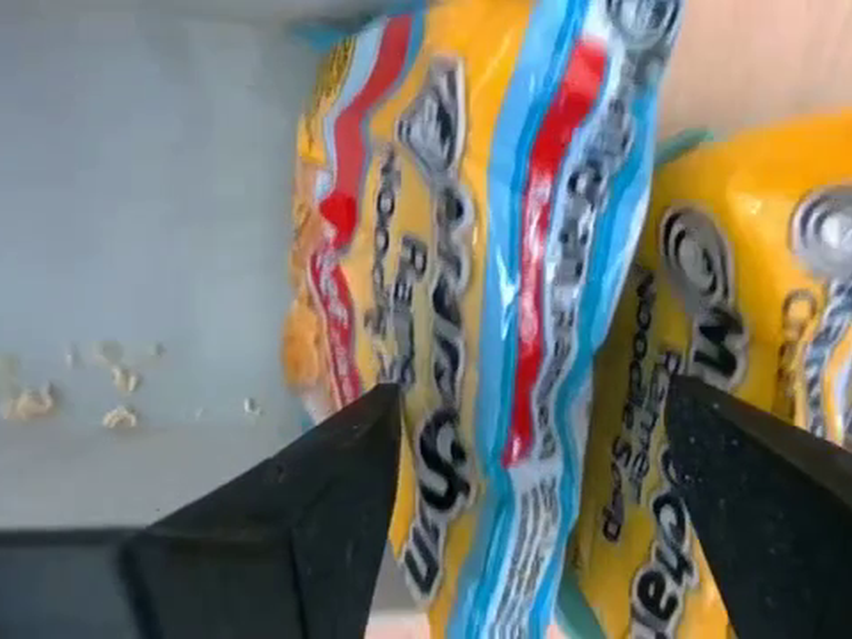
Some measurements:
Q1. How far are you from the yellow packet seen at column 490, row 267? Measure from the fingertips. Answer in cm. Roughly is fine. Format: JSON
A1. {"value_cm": 4}

